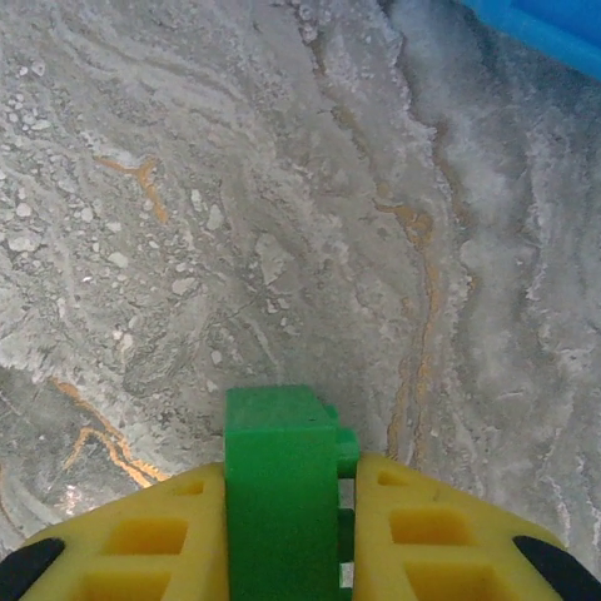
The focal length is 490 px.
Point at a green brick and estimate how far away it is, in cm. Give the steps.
Pixel: (281, 482)
Endpoints: (226, 493), (339, 493)
Apparent span = 339 − 226 = 113 px
Actual span ≈ 1.9 cm
Distance from the camera = focal length × actual span ÷ apparent span = 490 × 1.9 ÷ 113 = 8.2 cm
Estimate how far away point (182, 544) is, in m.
0.071
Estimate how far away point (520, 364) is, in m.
0.114
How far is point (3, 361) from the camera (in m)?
0.113
